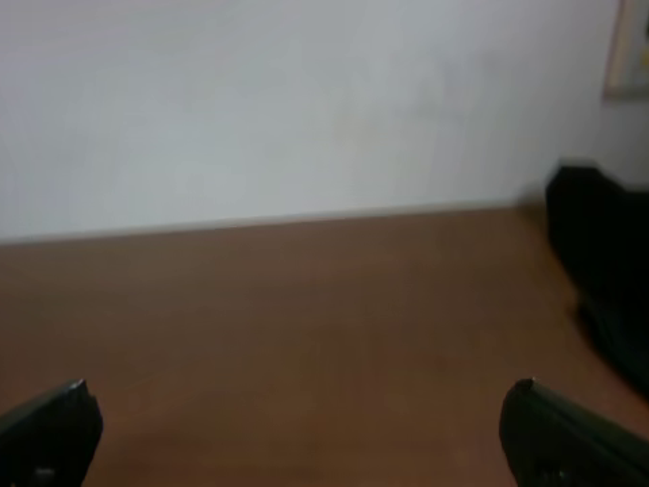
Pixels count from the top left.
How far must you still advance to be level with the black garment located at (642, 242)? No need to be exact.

Looking down the gripper's axis, the fingertips are behind the black garment by 29 cm.

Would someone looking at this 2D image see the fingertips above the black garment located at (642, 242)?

No.

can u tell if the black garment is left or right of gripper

Measured against the claw, the black garment lies right.

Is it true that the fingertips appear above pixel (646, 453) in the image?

Yes.

